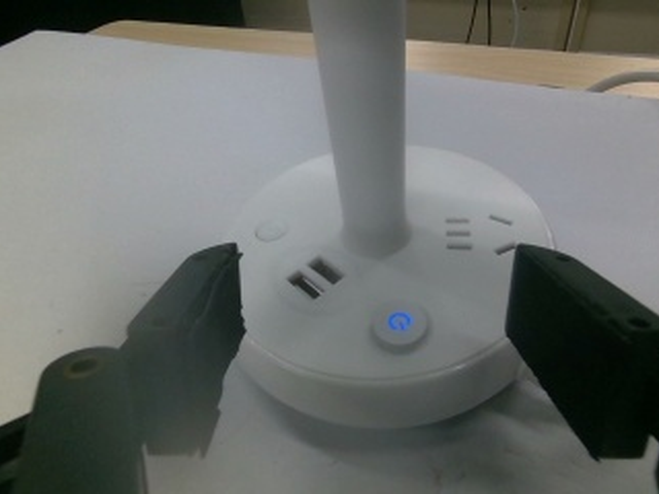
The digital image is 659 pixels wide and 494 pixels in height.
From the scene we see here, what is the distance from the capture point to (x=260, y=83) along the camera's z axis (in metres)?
0.327

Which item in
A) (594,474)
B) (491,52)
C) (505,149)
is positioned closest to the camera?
(594,474)

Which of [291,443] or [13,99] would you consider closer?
[291,443]

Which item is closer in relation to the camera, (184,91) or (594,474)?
(594,474)

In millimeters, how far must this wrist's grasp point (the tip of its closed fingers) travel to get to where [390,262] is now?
31

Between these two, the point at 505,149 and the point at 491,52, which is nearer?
the point at 505,149

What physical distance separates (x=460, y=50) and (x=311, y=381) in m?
0.338

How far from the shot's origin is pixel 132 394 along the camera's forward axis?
0.069m

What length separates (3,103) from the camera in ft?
1.200

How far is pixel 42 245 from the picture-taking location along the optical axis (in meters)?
0.223

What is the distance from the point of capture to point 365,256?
0.145m

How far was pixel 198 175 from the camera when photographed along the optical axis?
249 millimetres

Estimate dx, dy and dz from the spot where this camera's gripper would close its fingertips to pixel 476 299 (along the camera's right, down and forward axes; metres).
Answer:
(0.032, 0.009, 0.015)

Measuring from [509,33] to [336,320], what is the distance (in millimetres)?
1389

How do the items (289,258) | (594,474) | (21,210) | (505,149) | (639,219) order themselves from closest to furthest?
1. (594,474)
2. (289,258)
3. (639,219)
4. (505,149)
5. (21,210)

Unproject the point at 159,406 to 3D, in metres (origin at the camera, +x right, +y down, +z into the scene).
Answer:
(-0.027, 0.025, 0.070)

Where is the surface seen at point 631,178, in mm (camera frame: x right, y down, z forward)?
(137, -31, 200)

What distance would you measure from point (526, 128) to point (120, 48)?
0.380 meters

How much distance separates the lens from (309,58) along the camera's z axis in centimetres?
38.1

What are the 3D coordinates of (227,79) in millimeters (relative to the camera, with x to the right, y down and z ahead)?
(-77, -128, 341)

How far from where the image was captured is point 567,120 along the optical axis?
0.239 meters

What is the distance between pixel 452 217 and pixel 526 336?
71mm

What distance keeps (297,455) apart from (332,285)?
0.051m

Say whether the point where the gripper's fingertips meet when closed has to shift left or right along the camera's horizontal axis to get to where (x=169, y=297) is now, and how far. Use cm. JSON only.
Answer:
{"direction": "left", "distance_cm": 3.8}

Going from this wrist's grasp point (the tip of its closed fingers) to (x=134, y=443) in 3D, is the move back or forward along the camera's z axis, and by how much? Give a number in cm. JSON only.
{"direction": "back", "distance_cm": 5.9}

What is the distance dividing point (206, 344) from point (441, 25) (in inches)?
57.56

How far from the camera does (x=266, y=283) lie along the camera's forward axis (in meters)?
0.143
